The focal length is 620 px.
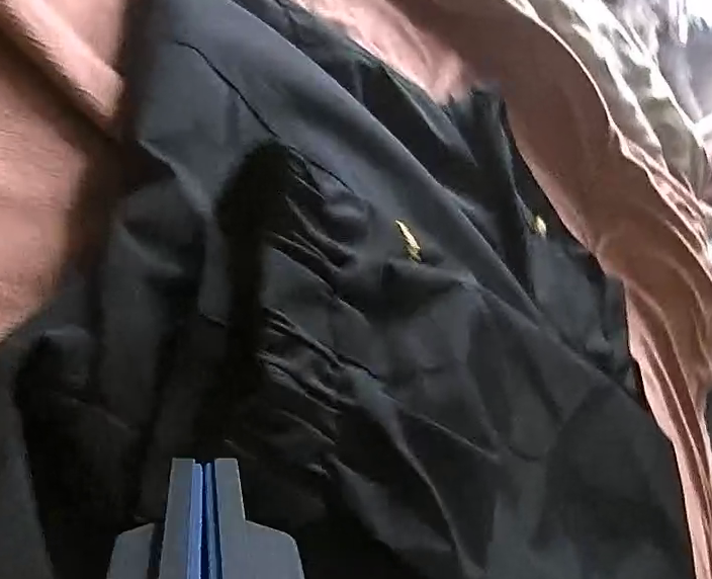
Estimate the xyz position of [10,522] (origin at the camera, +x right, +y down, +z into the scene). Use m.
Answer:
(-0.060, 0.042, 0.093)

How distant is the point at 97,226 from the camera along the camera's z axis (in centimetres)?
16.2

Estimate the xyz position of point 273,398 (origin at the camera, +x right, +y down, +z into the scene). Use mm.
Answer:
(-18, 24, 135)

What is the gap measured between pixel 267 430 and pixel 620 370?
37.7 centimetres

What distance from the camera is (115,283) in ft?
0.420

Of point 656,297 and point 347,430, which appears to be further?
point 656,297

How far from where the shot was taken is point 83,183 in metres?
0.164

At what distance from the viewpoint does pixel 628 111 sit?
2.767 ft

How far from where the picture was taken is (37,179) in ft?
0.500

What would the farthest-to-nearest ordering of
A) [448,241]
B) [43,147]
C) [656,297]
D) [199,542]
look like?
1. [656,297]
2. [448,241]
3. [43,147]
4. [199,542]

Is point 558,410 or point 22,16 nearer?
point 22,16

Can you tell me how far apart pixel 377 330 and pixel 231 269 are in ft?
0.167

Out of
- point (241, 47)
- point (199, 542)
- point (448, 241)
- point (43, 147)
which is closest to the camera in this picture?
point (199, 542)

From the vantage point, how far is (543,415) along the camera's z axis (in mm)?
301

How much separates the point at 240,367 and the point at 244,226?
39 mm

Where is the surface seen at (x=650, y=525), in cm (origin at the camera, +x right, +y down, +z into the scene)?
(20.9, 15.1, 36.8)

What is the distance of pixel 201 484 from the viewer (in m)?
0.107

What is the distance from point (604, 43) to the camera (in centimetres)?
84.3

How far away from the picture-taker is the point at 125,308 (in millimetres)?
127

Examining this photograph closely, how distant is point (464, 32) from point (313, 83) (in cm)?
33.7

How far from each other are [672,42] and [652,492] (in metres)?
1.732

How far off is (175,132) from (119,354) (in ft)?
0.246

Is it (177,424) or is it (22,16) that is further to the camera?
(22,16)
